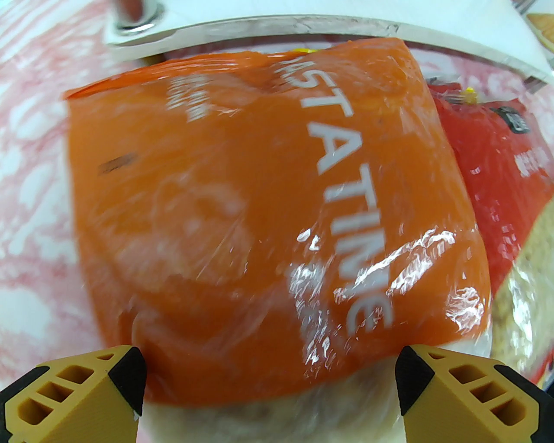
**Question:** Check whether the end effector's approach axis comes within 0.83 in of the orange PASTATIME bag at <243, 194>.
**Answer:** No

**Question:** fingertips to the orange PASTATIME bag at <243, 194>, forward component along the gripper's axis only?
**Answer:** 2.0 cm

